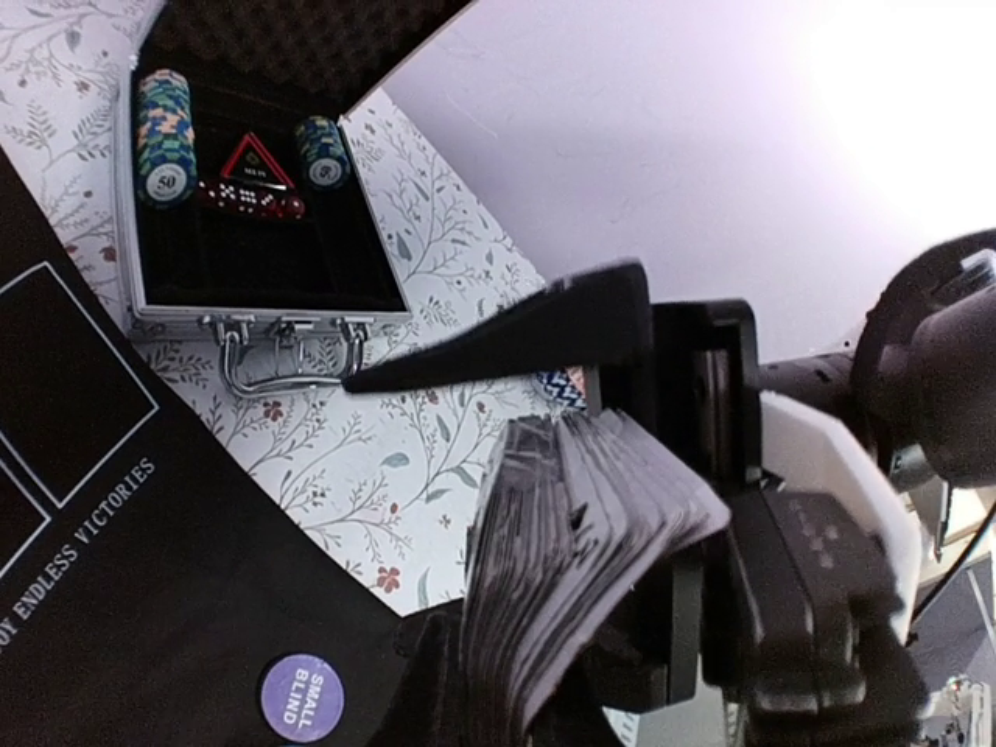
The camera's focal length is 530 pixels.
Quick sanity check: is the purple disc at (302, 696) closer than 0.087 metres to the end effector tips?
no
